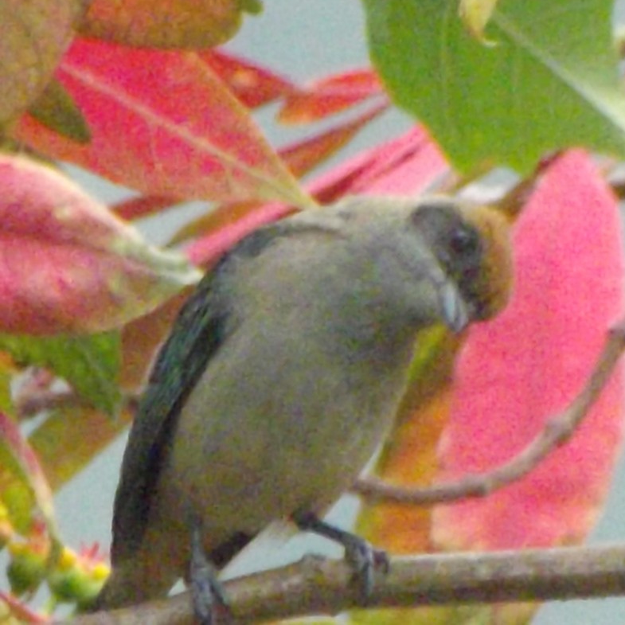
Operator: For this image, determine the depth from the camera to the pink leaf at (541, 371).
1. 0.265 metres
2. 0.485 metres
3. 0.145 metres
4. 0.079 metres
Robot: 2
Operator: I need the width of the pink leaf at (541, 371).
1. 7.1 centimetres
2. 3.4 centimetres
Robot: 2
